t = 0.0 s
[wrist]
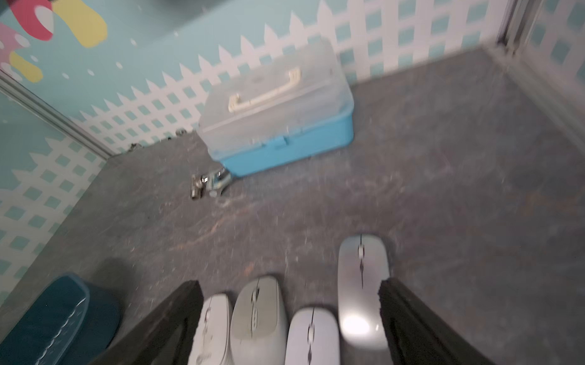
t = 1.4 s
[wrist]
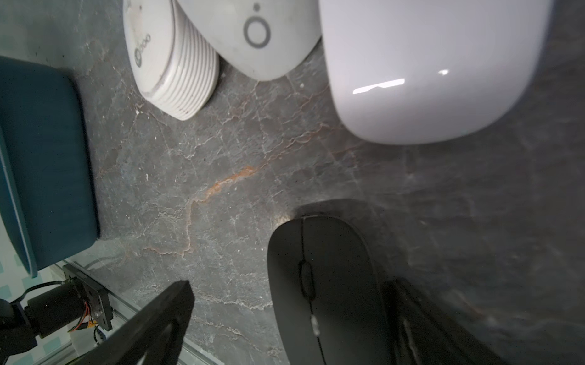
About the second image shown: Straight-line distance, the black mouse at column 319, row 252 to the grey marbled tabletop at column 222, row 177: 85mm.
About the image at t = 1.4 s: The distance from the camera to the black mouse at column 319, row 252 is 96mm.
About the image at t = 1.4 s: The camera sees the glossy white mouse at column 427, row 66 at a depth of 64mm.
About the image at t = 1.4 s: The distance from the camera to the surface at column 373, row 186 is 96mm.
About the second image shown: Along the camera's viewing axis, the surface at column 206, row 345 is 203mm out.
